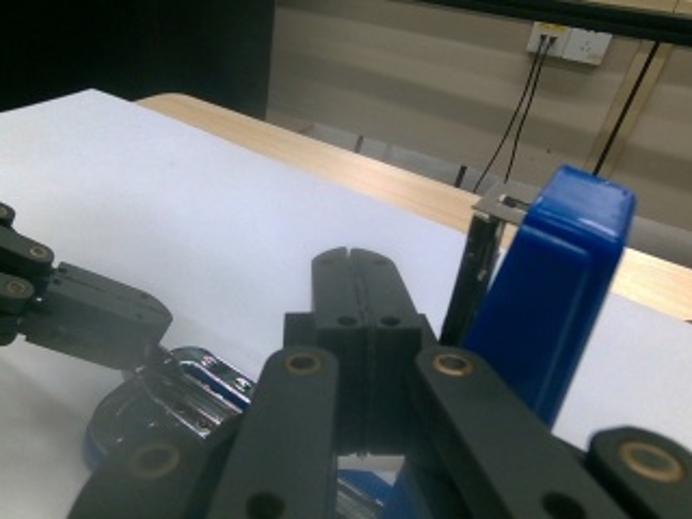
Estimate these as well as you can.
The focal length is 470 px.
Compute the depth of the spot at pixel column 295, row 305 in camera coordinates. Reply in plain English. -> The spot at pixel column 295, row 305 is at a depth of 237mm.
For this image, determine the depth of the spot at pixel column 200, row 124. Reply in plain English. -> The distance between the camera and the spot at pixel column 200, row 124 comes out to 462mm.
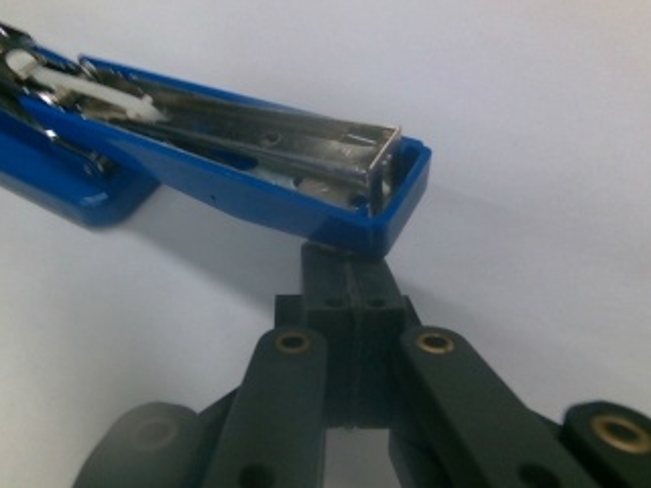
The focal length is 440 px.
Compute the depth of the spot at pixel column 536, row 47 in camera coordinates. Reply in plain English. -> The spot at pixel column 536, row 47 is at a depth of 182mm.
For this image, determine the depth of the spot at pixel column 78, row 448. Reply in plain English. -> The distance between the camera and the spot at pixel column 78, row 448 comes out to 99mm.
